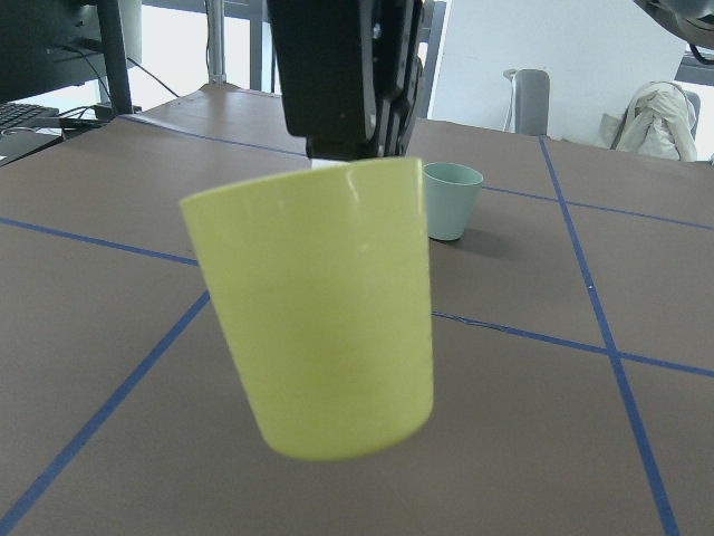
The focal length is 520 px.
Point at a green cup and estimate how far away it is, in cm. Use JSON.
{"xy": [314, 257], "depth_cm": 13.7}
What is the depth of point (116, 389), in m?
0.40
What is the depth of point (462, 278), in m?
0.60
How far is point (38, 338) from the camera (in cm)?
43.5
